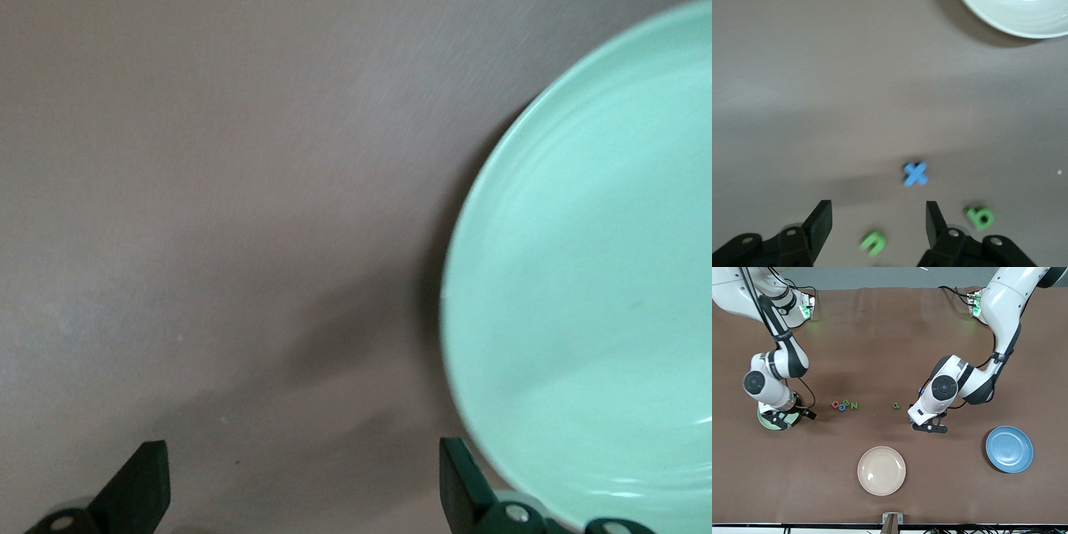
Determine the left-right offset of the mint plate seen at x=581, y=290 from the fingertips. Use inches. Right by 4.3 inches
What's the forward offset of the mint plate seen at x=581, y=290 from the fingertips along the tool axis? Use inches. 1.0 inches
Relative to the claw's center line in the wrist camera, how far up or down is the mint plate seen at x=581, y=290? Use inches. Up by 2.1 inches
